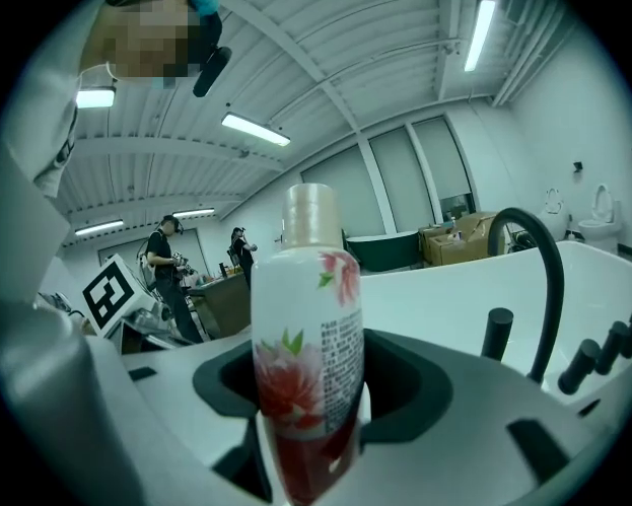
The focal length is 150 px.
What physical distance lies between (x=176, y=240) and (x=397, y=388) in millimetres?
6515

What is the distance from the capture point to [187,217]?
4.40 meters

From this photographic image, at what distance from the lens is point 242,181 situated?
378.1cm

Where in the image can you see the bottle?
(308, 342)

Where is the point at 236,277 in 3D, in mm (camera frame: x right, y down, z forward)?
(-886, 271, 1602)

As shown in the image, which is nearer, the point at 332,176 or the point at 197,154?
the point at 197,154

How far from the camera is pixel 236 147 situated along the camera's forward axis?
7.886 feet

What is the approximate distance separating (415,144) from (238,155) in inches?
134.16

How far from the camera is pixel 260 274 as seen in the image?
0.222 ft

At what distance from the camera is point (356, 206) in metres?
3.35

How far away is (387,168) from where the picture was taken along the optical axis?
282.8 cm

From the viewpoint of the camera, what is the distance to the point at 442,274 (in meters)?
0.67

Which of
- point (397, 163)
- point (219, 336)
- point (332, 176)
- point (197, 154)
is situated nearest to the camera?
point (219, 336)

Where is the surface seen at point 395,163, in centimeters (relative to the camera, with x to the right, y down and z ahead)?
(163.4, -186.4, 271.7)

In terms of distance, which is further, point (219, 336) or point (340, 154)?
point (340, 154)

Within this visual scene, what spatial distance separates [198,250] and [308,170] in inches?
188.79

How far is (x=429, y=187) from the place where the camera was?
7.922 feet

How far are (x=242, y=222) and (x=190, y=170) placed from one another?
260.1 centimetres
